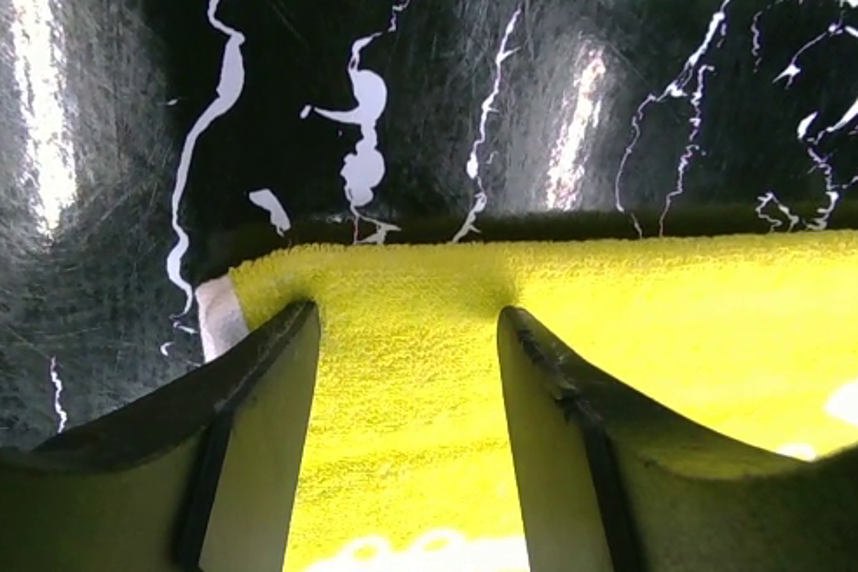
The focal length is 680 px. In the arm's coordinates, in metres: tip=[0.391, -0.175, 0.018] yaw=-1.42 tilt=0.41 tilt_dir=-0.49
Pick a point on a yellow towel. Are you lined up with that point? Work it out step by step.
Yellow towel: pixel (806, 344)
Going straight down, the gripper lands at: (400, 316)
Gap right in the picture: about 0.112 m
Gap up in the picture: about -0.025 m
Picture right, in the arm's axes = (cos(yaw), sin(yaw)) = (cos(-1.42), sin(-1.42)) = (0.150, -0.989)
Picture up, in the arm's axes = (-sin(yaw), cos(yaw)) = (0.989, 0.150)
Move = gap right * picture right + gap up * picture up = 0.112 * (0.150, -0.989) + (-0.025) * (0.989, 0.150) = (-0.008, -0.115) m
Target = tip + move = (0.391, -0.175) + (-0.008, -0.115) = (0.383, -0.290) m
Distance to move = sqrt((-0.008)^2 + (-0.115)^2) = 0.115 m
Lined up (within 0.02 m)? 0.115 >= 0.02, so no
